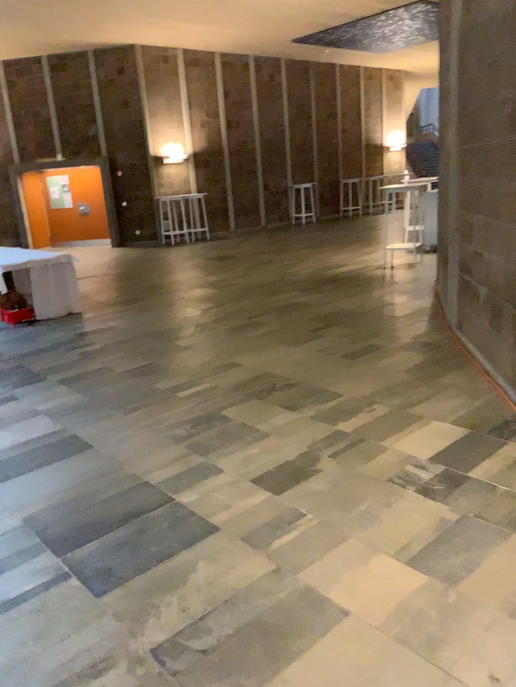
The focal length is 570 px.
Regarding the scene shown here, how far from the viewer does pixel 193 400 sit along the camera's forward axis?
3998 millimetres

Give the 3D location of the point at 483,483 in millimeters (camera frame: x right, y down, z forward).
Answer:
(1070, 694, 2705)

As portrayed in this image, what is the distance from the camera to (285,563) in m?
2.26

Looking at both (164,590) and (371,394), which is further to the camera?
(371,394)

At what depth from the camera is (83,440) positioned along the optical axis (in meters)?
3.51

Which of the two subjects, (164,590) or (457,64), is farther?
(457,64)

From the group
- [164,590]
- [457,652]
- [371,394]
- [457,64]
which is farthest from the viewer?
[457,64]

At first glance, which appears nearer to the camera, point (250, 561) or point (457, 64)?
point (250, 561)

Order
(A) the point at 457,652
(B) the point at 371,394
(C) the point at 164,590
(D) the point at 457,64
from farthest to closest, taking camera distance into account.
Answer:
(D) the point at 457,64 > (B) the point at 371,394 > (C) the point at 164,590 > (A) the point at 457,652

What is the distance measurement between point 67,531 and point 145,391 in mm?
1710

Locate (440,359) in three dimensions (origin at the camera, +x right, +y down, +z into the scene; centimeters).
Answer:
(142, 18, 443)

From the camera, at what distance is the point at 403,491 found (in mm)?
2695

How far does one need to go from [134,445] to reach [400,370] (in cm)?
204

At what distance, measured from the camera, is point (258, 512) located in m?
2.62

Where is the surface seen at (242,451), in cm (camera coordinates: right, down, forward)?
(-8, 65, 322)

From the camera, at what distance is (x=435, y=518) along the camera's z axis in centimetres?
247

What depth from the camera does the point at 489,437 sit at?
3.14 metres

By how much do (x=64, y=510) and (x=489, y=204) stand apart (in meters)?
3.14

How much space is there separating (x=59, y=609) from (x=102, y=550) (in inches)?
13.5

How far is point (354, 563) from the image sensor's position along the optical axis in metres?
2.22

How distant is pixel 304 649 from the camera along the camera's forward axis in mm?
1840

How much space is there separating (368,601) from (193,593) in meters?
0.64

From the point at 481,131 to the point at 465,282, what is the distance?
1138 mm
